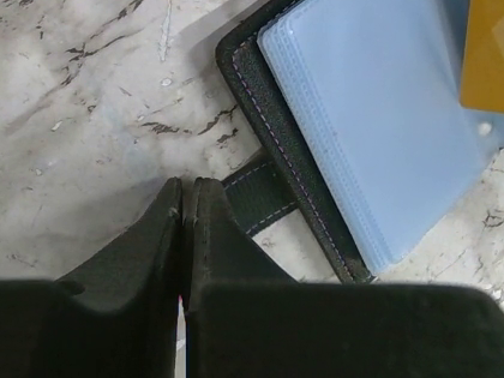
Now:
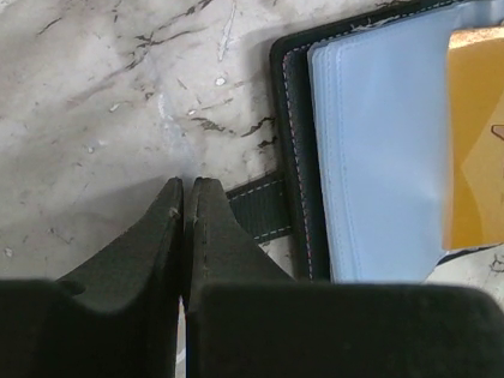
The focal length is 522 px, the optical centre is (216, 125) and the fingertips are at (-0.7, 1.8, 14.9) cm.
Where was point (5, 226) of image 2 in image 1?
out of view
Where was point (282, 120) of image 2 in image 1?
[247, 108]
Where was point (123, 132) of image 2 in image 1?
[70, 149]
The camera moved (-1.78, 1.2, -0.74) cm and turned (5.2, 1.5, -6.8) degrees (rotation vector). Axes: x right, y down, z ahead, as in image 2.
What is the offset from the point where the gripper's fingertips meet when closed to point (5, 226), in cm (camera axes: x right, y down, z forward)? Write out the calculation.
Match in image 1: out of view, so can't triangulate
Depth by eye ≈ 13.5 cm
Right of the camera = (x - centre x) * depth / focal length = (5 - 216) * 13.5 / 522 = -5.5 cm
Down from the camera = (y - centre y) * depth / focal length = (226 - 125) * 13.5 / 522 = 2.6 cm
Offset = (right, down, depth) - fingertips = (-5.5, 2.6, 13.5) - (-0.7, 1.8, 14.9) = (-4.8, 0.8, -1.4) cm
If I closed now, would that point be between the fingertips? maybe
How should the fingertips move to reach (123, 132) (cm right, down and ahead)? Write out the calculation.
Match in image 1: (70, 149)
Lens distortion: small
With the camera's turn undone = (70, 149) rotated by (-5.2, -1.5, 6.8) degrees = (49, 178)
Parallax in x = 49 - 123 = -74 px
Pixels from centre = 49 - 216 = -167 px
Depth = (focal length * move right - pixels from centre * move ahead) / parallax = (522 * (-1.78) - (-167) * (-0.74)) / (-74) = (-929.16 - 123.58) / (-74) = -1052.74 / (-74) = 14.2 cm
Right of the camera = (x - centre x) * depth / focal length = (123 - 216) * 14.2 / 522 = -2.5 cm
Down from the camera = (y - centre y) * depth / focal length = (132 - 125) * 14.2 / 522 = 0.2 cm
Offset = (right, down, depth) - fingertips = (-2.5, 0.2, 14.2) - (-0.7, 1.8, 14.9) = (-1.8, -1.6, -0.7) cm
If I closed now, would that point be between the fingertips? maybe
